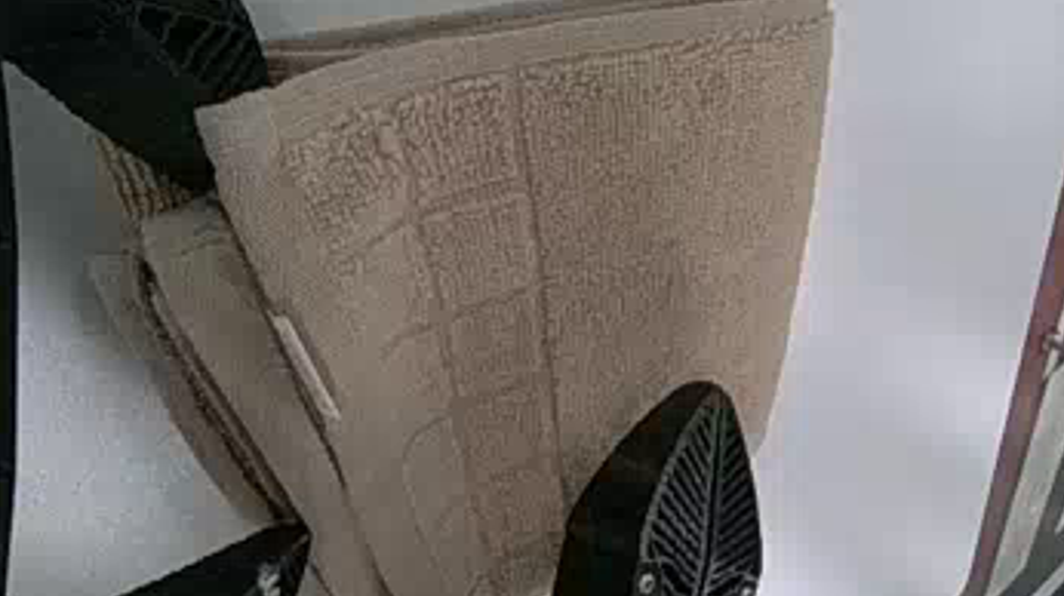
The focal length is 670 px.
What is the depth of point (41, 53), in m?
0.105
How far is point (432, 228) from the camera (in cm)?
16.5
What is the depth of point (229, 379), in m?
0.145
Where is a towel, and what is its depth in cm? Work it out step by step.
Position in the image: (487, 253)
Endpoints: (206, 460), (825, 82)
Apparent size = sqrt((825 - 206)^2 + (460 - 82)^2) = 725 px
True size: about 20.4 cm
Depth = focal length * true size / apparent size = 670 * 20.4 / 725 = 18.9 cm
